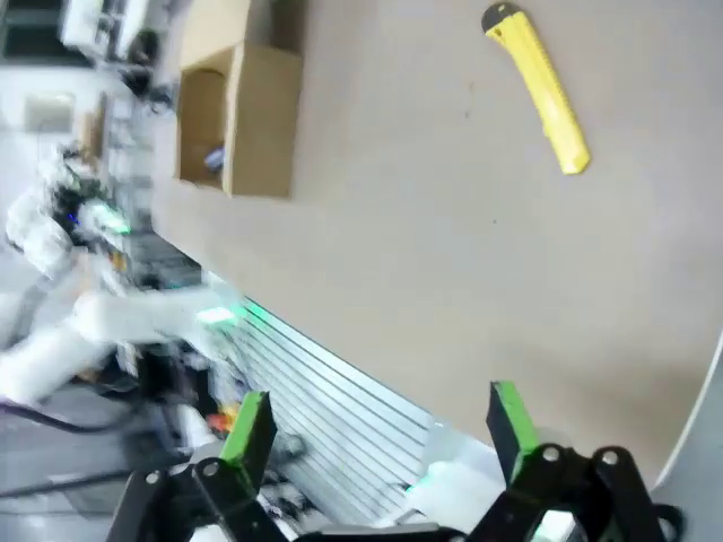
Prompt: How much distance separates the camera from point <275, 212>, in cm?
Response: Somewhere near 53.7 cm.

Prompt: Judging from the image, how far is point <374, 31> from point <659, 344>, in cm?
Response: It comes to 38.0 cm.

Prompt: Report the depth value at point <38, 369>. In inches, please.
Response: That's 27.4 in.

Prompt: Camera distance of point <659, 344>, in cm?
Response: Somewhere near 21.2 cm.

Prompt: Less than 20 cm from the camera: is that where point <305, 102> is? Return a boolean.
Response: false

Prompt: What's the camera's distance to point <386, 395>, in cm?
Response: Roughly 60.0 cm.

